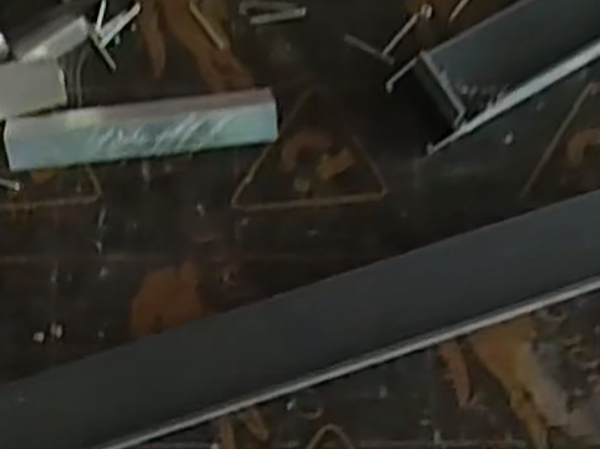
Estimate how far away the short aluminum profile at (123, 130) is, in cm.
55.3
